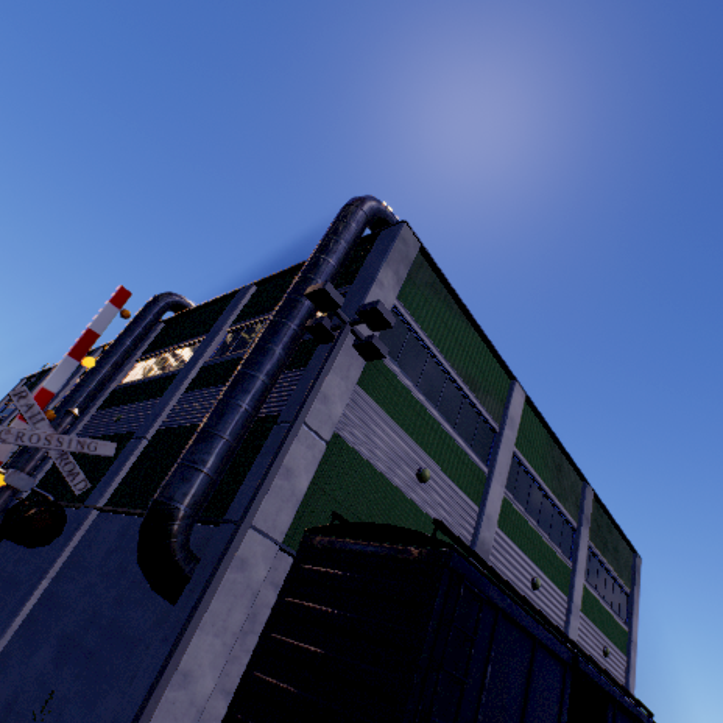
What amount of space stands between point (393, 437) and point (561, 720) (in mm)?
7430

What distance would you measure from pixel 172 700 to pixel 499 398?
13.8m

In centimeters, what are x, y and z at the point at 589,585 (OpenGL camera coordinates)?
(1065, -1038, -2236)

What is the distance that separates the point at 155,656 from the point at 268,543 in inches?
105

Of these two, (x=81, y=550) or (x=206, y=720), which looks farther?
(x=81, y=550)

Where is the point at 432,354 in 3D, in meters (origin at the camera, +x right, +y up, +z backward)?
(2.34, 0.22, -15.94)

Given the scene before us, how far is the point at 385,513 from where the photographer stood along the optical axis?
13243 millimetres

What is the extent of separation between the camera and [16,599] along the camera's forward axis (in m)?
14.5

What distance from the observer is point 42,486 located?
20.7 meters

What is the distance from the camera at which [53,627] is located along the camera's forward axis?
1262 centimetres

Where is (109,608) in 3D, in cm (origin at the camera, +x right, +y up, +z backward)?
(-561, -557, -1159)

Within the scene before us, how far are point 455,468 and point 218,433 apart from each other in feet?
26.5

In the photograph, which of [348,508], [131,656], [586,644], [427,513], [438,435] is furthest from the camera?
[586,644]

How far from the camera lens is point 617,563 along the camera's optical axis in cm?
2542

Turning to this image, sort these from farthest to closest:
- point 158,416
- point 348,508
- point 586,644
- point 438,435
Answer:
1. point 586,644
2. point 158,416
3. point 438,435
4. point 348,508

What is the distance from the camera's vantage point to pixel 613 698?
958 cm

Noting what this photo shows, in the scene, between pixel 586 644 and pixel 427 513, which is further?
pixel 586 644

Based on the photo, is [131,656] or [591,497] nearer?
[131,656]

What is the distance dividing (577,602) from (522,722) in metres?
15.8

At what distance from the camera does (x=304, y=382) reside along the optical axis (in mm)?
12495

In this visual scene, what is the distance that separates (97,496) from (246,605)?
8.52m

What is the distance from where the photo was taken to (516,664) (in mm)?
7384

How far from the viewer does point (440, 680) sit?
19.0 ft
